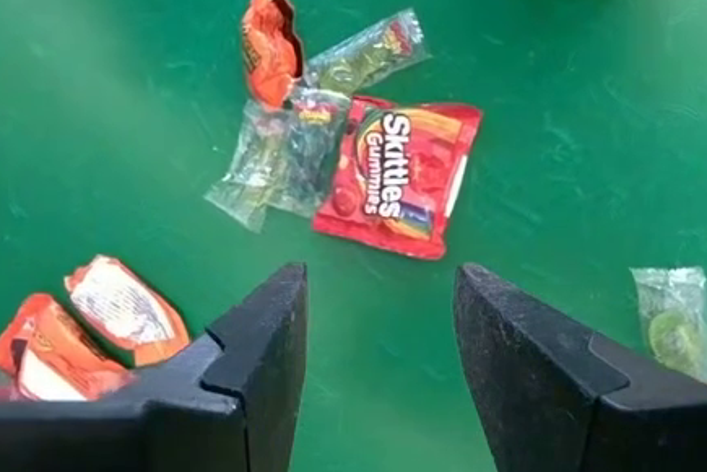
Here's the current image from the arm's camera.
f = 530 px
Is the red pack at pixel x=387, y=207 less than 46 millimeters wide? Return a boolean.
False
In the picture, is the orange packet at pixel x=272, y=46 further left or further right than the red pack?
Left
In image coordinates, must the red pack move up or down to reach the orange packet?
Up
